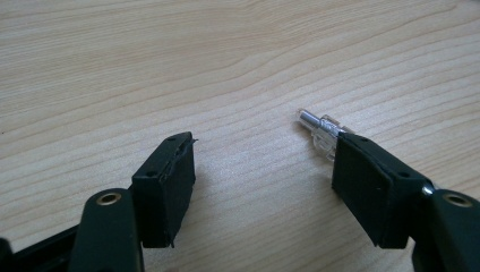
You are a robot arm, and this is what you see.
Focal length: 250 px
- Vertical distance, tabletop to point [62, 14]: 0 mm.
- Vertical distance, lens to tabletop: 102 mm.
